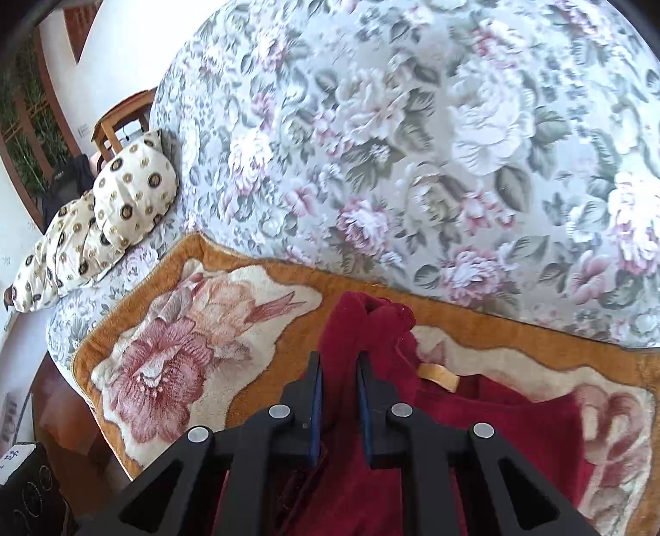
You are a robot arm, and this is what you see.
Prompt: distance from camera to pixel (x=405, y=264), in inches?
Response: 13.4 in

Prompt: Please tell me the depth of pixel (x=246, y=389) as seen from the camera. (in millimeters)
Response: 301 mm

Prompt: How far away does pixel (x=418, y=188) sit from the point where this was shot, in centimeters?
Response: 29.3 cm

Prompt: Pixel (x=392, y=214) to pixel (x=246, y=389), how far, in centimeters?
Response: 28.6 cm

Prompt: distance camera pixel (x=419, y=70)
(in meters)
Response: 0.239 m

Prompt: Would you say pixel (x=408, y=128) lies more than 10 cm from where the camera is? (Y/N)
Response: Y

